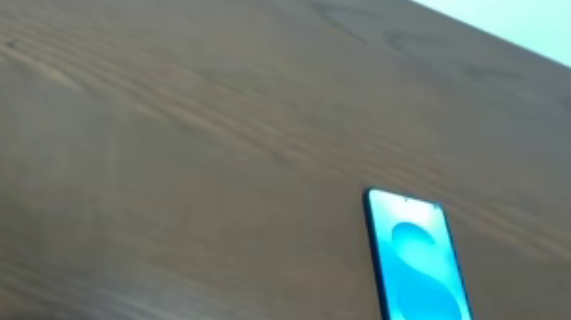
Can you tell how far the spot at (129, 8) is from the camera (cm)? 54.3 centimetres
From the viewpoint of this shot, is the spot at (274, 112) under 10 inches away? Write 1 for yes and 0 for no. 0
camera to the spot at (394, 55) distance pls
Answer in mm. 694 millimetres
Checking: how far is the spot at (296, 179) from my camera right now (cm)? 50.6 centimetres
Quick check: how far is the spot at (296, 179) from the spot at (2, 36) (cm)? 26.1 centimetres
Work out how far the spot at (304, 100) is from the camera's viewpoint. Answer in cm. 57.5 centimetres
